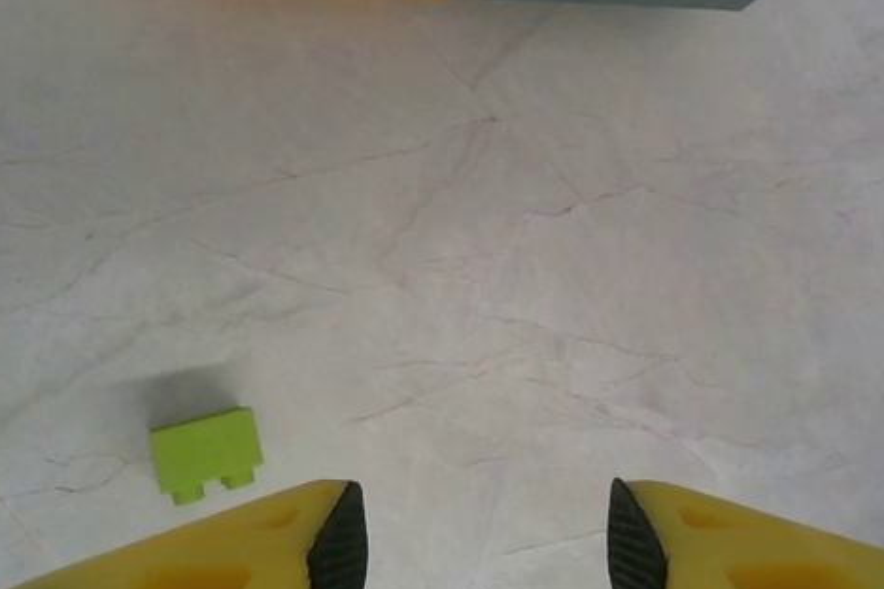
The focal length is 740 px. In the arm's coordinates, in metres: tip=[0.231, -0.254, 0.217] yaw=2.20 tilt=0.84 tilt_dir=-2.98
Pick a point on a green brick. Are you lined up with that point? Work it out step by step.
Green brick: at (206, 455)
Spot straight below the gripper: (253, 476)
Offset right in the image ≈ -0.014 m
Offset up in the image ≈ 0.006 m
Image right, in the arm's axes = (cos(yaw), sin(yaw)) = (cos(2.20), sin(2.20)) = (-0.589, 0.808)
Image up, in the arm's axes = (-sin(yaw), cos(yaw)) = (-0.808, -0.589)
Move = offset right * image right + offset up * image up = -0.014 * (-0.589, 0.808) + 0.006 * (-0.808, -0.589) = (0.003, -0.015) m
New position = tip + move = (0.231, -0.254) + (0.003, -0.015) = (0.234, -0.269) m
Length of the move = sqrt(0.003^2 + (-0.015)^2) = 0.015 m
Lined up (within 0.02 m)? 0.015 < 0.02, so yes
